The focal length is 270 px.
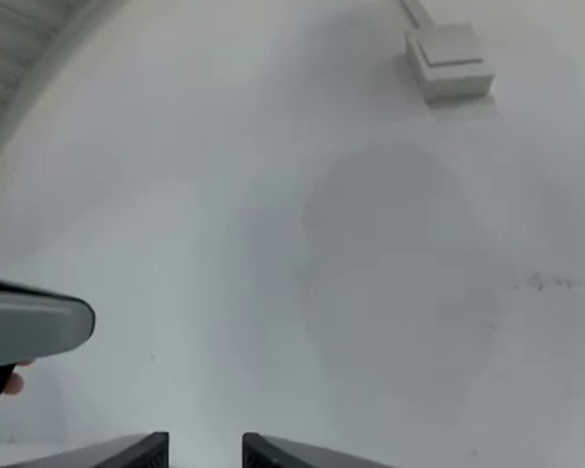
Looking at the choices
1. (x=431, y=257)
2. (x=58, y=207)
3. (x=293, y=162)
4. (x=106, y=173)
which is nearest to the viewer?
(x=431, y=257)

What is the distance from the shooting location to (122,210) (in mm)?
494

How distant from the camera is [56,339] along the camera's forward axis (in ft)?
0.28

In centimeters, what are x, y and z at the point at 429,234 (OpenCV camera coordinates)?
(15.4, -0.5, 31.4)

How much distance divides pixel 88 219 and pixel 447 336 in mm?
713

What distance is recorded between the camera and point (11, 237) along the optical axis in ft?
2.50

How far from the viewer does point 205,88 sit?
18.33 inches

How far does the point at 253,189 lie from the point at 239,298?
15.7 cm

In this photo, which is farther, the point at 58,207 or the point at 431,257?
the point at 58,207

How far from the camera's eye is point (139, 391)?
40.2 cm

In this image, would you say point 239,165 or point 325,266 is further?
point 239,165

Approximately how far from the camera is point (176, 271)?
0.42m

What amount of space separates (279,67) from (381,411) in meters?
0.49

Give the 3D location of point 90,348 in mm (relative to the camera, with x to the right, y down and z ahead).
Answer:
(-457, 250, 470)

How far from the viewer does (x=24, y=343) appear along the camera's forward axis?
0.227 ft

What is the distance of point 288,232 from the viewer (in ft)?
1.21

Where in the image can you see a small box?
(453, 61)

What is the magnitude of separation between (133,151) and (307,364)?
0.52 metres
